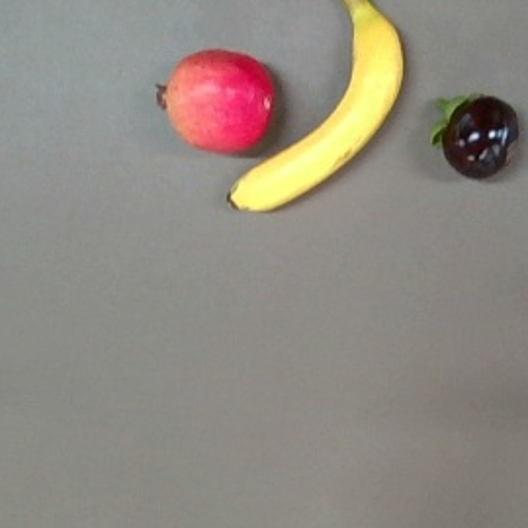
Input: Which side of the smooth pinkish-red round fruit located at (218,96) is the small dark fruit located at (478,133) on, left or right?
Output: Right
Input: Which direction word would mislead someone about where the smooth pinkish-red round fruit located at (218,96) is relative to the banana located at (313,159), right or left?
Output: Right
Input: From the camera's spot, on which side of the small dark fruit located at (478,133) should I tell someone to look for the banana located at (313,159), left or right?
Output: Left
